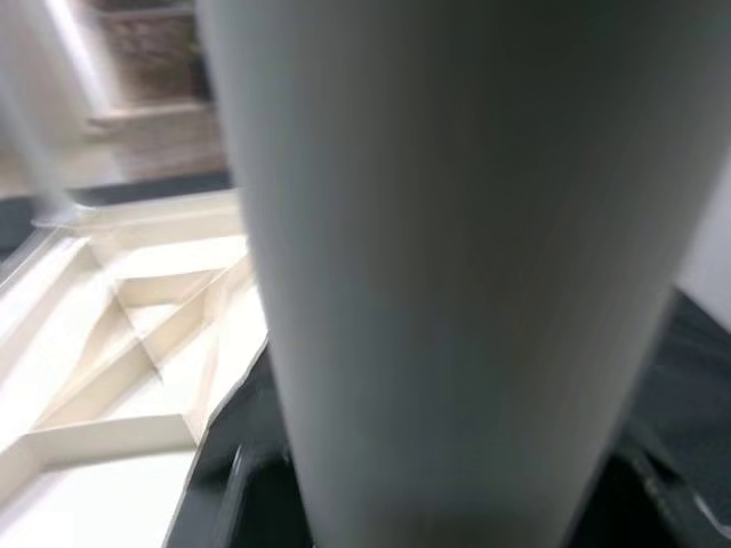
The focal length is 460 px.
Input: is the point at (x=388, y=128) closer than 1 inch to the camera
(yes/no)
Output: no
